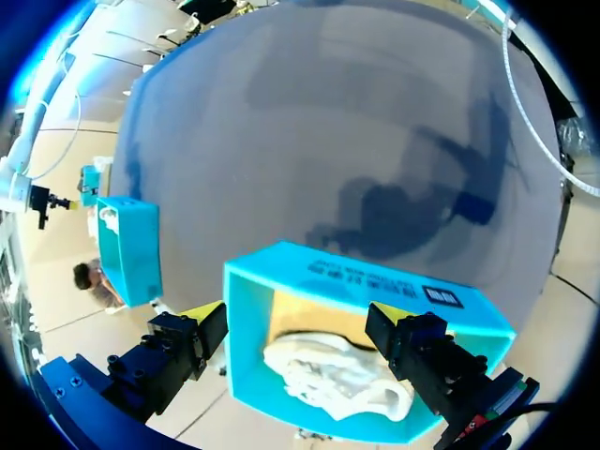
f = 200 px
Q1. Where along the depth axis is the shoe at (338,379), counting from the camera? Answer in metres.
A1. 0.234 m.

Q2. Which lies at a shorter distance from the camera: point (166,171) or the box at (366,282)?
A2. The box at (366,282), by the look of it.

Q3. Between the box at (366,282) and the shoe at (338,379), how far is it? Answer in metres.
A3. Around 0.166 m, point to point.

